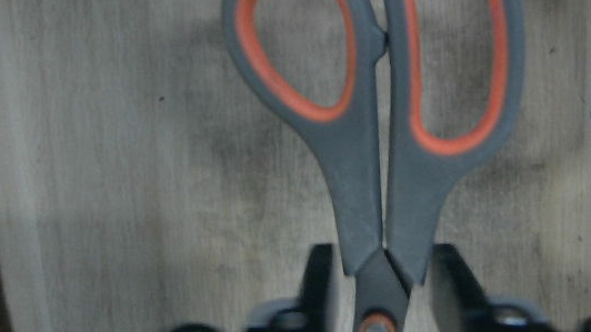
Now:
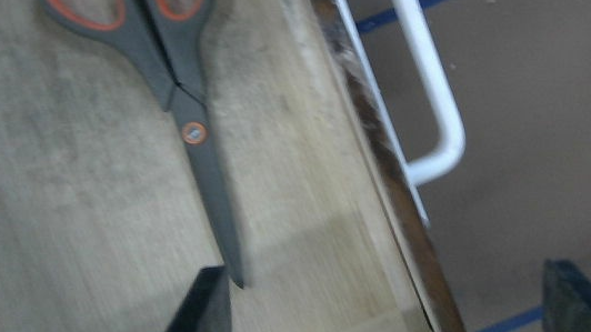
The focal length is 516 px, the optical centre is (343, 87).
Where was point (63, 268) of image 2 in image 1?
out of view
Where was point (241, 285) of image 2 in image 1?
out of view
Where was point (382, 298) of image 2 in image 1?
out of view
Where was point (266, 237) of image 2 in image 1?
out of view
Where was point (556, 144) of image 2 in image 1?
out of view
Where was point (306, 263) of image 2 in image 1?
out of view
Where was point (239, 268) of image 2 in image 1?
out of view
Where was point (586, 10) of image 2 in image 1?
out of view
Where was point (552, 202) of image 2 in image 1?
out of view
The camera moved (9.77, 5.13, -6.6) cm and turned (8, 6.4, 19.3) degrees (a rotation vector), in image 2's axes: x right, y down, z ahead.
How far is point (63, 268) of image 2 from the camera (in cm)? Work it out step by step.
In image 1: out of view, so can't triangulate
Depth by eye ≈ 25.1 cm
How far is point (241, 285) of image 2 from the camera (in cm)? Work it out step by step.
In image 1: out of view, so can't triangulate
Depth by eye ≈ 25.5 cm
